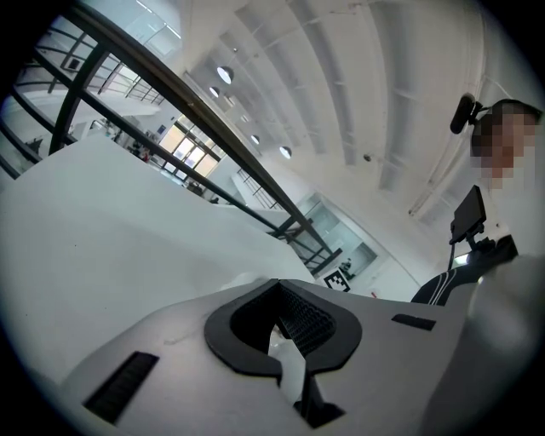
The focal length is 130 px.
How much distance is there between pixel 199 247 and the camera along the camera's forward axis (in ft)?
0.90

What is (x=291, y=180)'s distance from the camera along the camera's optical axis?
5520 millimetres

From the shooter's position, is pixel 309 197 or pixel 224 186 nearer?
pixel 309 197

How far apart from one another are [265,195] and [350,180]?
357.0 centimetres

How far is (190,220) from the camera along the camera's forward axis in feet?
1.02

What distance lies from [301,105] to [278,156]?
9.731 feet

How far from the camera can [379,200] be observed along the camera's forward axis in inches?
133.24

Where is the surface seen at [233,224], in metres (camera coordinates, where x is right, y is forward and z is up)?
(-0.176, 0.532, -0.029)

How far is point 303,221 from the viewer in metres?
1.24

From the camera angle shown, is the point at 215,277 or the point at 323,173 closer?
the point at 215,277

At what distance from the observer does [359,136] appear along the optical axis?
2841 mm

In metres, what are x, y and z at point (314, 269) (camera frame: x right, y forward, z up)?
(1.202, 3.679, -1.588)

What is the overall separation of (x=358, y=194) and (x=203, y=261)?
4676 millimetres

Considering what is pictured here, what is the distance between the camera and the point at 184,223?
0.28 meters

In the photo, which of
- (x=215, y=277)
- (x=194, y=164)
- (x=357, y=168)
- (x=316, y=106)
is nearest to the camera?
(x=215, y=277)

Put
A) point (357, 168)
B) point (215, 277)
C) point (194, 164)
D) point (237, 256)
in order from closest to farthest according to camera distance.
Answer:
point (215, 277) → point (237, 256) → point (357, 168) → point (194, 164)

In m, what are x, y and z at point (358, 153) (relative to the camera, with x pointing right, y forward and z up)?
(2.609, 3.408, 2.016)

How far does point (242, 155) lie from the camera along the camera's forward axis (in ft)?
1.73

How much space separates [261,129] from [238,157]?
678.0cm

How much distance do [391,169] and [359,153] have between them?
3.674ft

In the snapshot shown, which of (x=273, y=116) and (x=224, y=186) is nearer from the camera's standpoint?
(x=273, y=116)

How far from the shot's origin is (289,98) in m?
3.30

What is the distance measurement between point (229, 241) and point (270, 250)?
289mm
